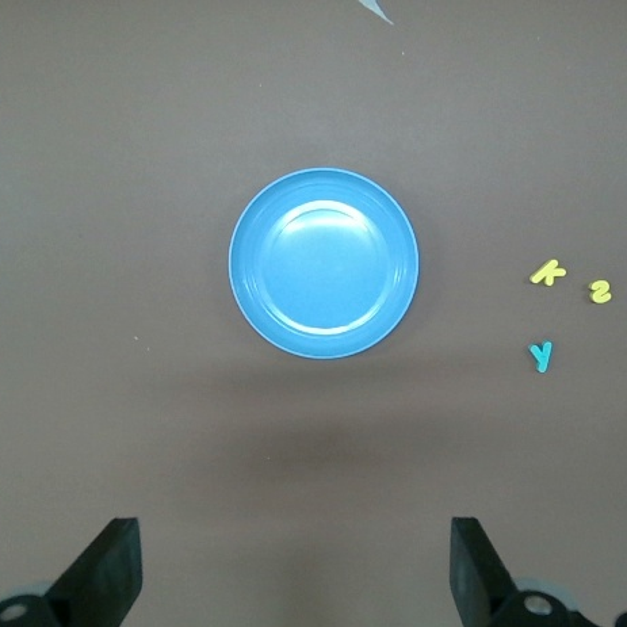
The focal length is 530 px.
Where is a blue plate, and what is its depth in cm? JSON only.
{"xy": [324, 257], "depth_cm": 56.3}
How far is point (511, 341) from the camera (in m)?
0.580
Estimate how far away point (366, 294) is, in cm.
56.6
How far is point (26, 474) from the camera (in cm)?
61.5
